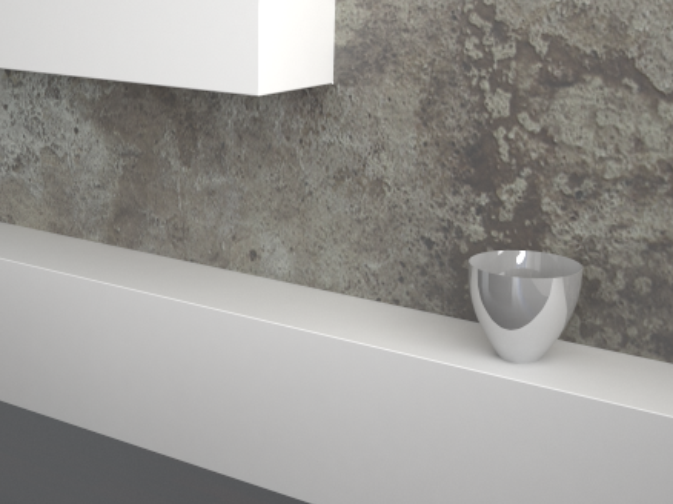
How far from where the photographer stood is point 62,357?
3.30m

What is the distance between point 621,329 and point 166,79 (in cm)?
109

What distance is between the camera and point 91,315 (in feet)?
10.6

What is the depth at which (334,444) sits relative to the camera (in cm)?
289

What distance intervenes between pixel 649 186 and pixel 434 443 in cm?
65

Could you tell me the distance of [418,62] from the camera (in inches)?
115

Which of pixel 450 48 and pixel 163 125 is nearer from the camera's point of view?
pixel 450 48

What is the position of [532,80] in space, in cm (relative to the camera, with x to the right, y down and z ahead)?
(39, -35, 279)

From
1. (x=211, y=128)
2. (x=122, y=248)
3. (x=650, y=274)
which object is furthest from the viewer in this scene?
(x=122, y=248)

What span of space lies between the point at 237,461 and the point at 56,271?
0.66 m

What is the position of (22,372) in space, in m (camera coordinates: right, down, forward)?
(-0.80, 0.31, 3.40)

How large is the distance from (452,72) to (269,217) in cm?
60

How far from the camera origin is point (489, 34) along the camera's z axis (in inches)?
111

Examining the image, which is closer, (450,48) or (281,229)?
(450,48)

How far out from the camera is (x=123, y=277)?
323 centimetres

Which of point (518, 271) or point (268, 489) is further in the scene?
point (268, 489)

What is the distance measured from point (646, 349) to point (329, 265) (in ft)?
2.45

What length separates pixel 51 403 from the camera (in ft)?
11.0

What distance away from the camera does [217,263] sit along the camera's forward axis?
3.33 m

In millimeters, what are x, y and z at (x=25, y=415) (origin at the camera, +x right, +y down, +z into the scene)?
(-786, 415, 3371)

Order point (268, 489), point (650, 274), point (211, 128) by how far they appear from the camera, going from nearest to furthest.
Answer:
point (650, 274) < point (268, 489) < point (211, 128)

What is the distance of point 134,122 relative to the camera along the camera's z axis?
3.40 metres

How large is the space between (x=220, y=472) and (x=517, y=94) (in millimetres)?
1070
